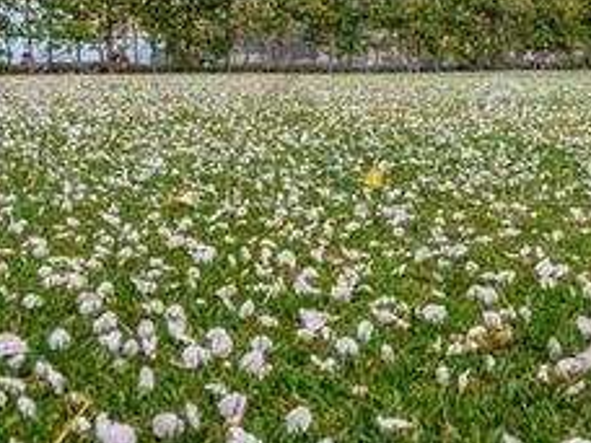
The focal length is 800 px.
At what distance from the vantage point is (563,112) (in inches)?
331

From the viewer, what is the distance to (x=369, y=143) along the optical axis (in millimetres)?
5950

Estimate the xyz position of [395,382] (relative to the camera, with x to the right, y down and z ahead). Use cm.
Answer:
(23, 36, 184)

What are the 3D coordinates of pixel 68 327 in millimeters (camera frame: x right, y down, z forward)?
(-588, 273, 2206)

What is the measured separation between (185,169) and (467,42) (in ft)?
56.8

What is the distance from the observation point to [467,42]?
68.0 ft

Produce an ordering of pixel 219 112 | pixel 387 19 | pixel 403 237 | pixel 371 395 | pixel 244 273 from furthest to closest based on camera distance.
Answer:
pixel 387 19 > pixel 219 112 > pixel 403 237 > pixel 244 273 > pixel 371 395

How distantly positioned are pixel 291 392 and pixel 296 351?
0.27 metres

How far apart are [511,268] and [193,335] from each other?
1.19 m

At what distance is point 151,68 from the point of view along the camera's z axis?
1837cm

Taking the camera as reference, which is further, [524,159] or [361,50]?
[361,50]

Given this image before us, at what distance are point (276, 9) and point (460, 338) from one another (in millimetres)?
17347

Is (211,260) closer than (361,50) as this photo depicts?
Yes

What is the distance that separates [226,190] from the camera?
4.19 meters

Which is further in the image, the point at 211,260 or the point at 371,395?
the point at 211,260

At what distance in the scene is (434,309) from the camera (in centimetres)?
225

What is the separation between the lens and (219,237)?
3226 millimetres

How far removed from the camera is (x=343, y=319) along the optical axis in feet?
7.36

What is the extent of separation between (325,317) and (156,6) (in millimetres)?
16605

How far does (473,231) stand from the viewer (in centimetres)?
326

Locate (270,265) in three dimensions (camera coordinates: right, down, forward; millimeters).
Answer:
(-77, 147, 2801)

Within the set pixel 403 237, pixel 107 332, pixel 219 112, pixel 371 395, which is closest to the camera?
pixel 371 395

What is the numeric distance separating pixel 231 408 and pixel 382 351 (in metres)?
0.48
